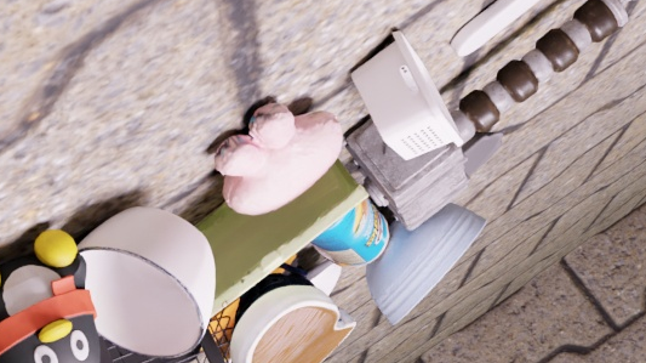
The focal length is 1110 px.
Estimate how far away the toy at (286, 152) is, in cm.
86.1
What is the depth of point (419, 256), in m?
1.163
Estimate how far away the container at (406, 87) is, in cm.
90.6
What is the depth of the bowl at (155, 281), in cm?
83.2
